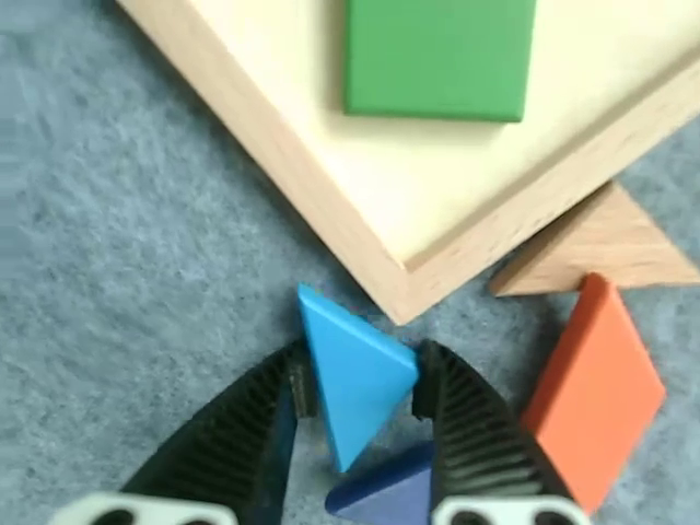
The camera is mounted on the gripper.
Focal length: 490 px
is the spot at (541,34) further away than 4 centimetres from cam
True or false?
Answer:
True.
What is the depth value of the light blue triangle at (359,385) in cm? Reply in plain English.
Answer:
The camera depth at the light blue triangle at (359,385) is 10.8 centimetres.
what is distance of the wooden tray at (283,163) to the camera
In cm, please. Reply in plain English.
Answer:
The distance from the camera to the wooden tray at (283,163) comes out to 10.1 centimetres.
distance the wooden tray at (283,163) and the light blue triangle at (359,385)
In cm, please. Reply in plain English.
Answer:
As the crow flies, the wooden tray at (283,163) to the light blue triangle at (359,385) is 5.0 centimetres.
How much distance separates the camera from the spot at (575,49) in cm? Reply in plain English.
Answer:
From the lens, the spot at (575,49) is about 10.1 centimetres away.
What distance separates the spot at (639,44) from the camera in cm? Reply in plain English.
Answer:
In this image, the depth of the spot at (639,44) is roughly 10.1 centimetres.
